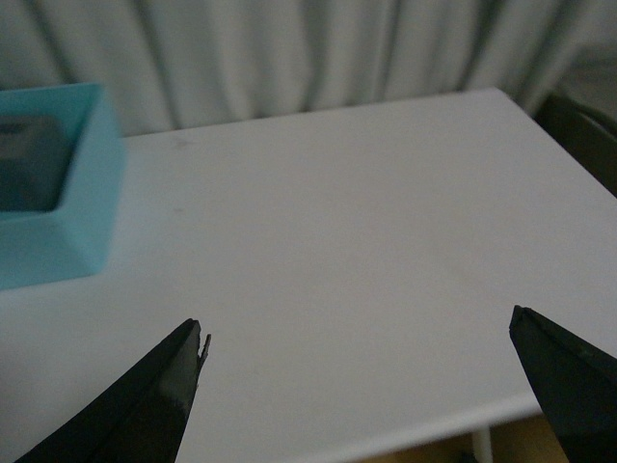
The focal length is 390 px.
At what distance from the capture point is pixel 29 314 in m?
0.39

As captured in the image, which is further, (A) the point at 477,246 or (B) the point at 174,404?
(A) the point at 477,246

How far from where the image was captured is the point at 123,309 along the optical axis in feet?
1.30

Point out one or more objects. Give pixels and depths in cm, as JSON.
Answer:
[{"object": "box", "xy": [67, 232], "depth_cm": 36.0}]

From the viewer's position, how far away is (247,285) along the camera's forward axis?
16.30 inches

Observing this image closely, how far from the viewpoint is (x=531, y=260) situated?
0.43 meters

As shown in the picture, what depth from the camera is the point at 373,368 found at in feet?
1.16

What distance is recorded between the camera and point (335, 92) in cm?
62.1

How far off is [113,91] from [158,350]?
1.802 feet

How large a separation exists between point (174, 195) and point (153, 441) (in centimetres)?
45.9

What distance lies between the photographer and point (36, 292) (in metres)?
0.41

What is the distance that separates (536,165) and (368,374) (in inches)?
15.70

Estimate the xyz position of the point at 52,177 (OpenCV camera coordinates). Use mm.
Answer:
(-316, -73, 469)

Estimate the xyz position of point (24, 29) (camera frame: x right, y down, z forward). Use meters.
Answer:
(-0.330, -0.240, 0.442)

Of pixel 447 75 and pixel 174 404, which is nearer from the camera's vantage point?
pixel 174 404

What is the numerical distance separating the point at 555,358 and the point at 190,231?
429 millimetres

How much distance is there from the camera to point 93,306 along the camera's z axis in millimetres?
397

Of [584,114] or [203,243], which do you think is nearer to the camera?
[203,243]
